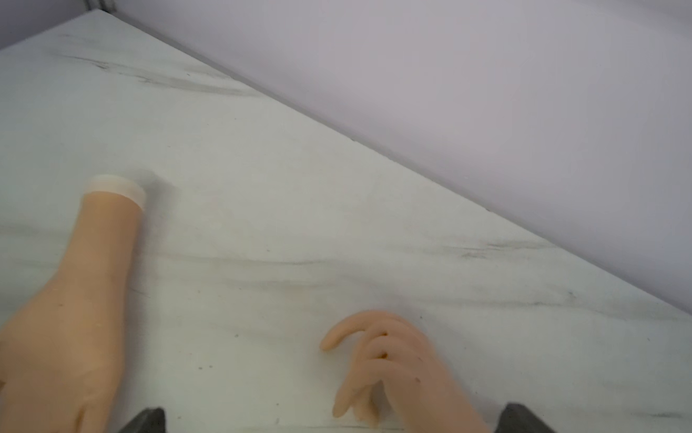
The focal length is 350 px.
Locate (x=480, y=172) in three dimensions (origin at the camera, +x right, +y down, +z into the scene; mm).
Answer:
(154, -46, 414)

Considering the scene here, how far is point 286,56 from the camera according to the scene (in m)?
0.455

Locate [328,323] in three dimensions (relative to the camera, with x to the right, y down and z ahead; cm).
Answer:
(-1.6, 8.5, 30.1)

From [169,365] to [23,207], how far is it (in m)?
0.211

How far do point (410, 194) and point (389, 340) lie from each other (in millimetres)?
202

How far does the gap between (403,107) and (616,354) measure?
30.6 centimetres

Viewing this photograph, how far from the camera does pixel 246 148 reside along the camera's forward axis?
0.405 m

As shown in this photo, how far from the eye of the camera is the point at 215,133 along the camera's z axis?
41.1 centimetres

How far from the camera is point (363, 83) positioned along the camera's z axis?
1.389 feet

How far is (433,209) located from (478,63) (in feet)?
0.460

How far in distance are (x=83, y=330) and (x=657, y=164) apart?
1.567ft

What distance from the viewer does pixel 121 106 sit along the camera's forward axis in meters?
0.415

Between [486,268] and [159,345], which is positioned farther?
[486,268]

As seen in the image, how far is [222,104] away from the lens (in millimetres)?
443

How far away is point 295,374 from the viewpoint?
0.272 meters

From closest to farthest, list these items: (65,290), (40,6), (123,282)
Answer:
(65,290)
(123,282)
(40,6)

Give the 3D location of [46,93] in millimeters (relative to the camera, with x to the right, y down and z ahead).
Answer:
(-359, -136, 409)

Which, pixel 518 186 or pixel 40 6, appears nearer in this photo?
pixel 518 186

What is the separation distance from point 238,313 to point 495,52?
0.317 m

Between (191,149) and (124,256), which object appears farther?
(191,149)

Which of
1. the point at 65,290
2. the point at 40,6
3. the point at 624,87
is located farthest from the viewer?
the point at 40,6

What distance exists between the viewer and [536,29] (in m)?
0.311

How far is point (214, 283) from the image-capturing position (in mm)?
304
